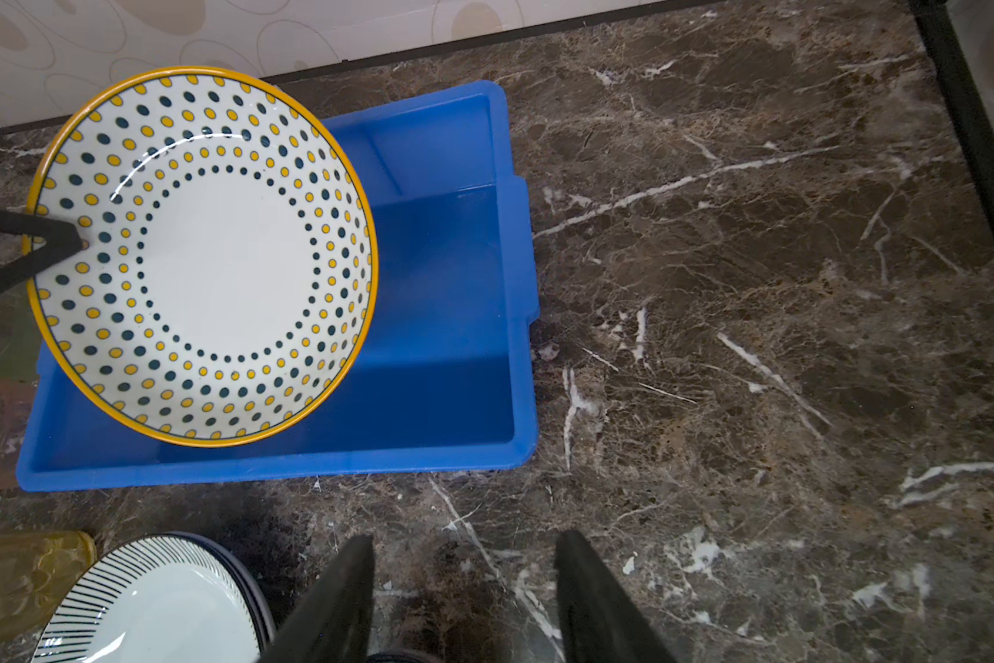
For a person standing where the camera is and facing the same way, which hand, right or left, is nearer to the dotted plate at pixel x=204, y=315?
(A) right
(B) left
B
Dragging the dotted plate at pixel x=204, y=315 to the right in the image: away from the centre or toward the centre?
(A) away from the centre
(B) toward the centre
B
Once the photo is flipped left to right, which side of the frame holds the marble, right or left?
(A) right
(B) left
B
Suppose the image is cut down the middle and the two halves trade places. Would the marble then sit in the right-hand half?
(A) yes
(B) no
B
